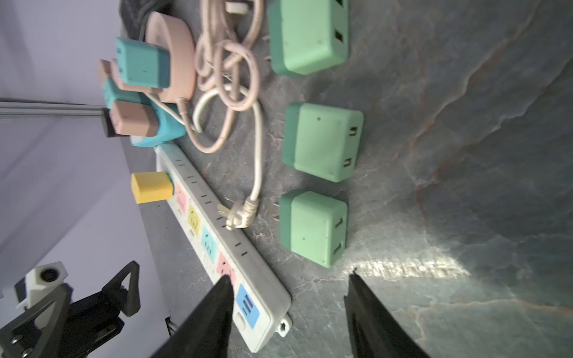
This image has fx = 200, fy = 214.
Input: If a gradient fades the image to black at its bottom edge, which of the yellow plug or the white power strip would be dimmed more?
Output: The white power strip
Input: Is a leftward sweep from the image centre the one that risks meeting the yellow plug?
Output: Yes
